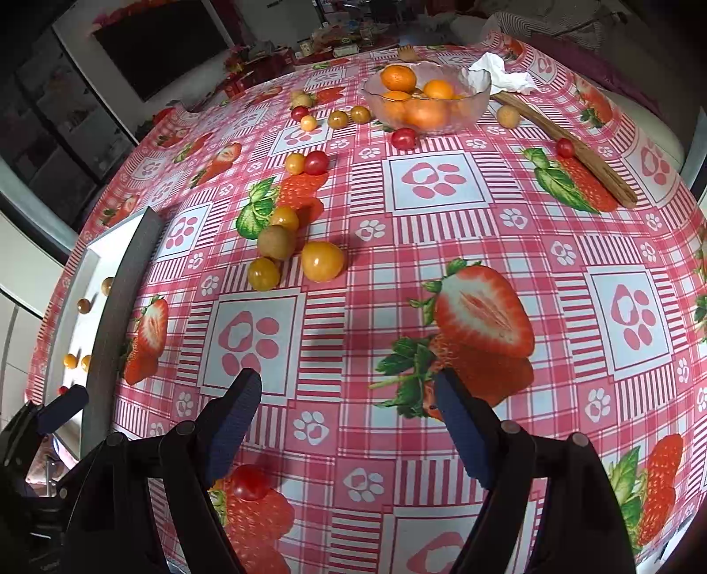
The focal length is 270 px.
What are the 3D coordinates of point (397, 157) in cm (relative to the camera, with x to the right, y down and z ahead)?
(4.3, -12.1, 20.3)

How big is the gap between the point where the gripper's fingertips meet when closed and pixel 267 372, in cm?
5.2

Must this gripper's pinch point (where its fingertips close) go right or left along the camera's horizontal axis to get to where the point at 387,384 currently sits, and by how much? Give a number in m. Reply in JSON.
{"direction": "right", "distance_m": 0.019}

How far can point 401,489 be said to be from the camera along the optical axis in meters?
0.103

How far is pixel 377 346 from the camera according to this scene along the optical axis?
0.140 meters

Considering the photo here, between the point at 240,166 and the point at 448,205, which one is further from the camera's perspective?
the point at 240,166

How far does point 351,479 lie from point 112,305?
0.260m

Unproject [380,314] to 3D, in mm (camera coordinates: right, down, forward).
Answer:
(19, 7, 147)

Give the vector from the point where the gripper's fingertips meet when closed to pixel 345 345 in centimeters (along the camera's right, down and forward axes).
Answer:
(-0.2, -1.3, 1.5)

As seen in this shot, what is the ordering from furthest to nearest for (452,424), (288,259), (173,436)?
1. (288,259)
2. (452,424)
3. (173,436)

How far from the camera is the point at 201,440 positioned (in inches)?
2.56

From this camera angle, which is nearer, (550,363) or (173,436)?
(173,436)

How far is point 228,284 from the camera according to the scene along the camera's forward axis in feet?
0.619

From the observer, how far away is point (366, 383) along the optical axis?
132 millimetres

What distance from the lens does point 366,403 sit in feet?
0.419

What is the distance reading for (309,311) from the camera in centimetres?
16.0

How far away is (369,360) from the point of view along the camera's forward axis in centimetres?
13.7

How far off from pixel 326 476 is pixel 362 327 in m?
0.082

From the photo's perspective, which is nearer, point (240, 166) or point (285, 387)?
point (285, 387)

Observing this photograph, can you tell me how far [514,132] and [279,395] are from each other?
0.980 feet

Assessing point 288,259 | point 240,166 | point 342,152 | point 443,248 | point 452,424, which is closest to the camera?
point 452,424

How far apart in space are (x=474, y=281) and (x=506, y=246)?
0.034m

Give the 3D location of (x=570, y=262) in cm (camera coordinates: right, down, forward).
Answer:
(13.9, -2.5, 12.5)

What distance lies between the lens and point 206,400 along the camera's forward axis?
0.151m

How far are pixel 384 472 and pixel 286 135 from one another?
34.0 cm

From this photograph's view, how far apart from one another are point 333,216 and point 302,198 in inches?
1.62

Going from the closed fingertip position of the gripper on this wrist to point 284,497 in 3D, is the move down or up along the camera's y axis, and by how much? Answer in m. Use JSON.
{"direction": "down", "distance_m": 0.067}
